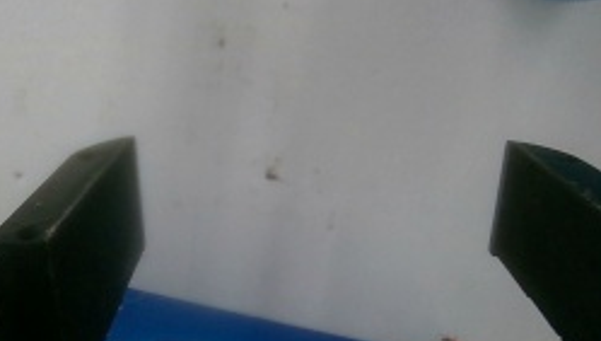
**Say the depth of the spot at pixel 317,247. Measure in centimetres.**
29.3 centimeters

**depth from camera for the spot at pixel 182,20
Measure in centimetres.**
27.4 centimeters

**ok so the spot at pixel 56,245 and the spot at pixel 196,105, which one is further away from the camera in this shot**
the spot at pixel 196,105

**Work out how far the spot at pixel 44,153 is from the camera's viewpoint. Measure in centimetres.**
30.0 centimeters

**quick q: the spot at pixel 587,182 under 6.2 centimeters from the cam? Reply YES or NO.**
NO

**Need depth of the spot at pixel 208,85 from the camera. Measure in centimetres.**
28.0 centimeters

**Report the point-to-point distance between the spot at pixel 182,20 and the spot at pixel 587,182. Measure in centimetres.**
23.3 centimeters

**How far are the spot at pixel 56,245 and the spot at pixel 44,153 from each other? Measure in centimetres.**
25.9 centimeters

